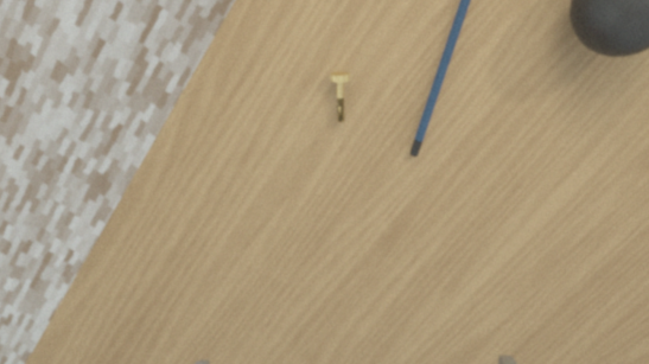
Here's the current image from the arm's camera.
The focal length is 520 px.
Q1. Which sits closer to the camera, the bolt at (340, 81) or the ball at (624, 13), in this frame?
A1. The ball

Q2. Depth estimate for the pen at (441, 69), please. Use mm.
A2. Approximately 385 mm

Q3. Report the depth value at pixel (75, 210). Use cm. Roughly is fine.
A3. Approximately 152 cm

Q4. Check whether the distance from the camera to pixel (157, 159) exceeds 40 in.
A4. Nope

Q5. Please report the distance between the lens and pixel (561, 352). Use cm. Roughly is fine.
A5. Approximately 50 cm

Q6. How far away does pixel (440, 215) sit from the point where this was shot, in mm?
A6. Approximately 443 mm

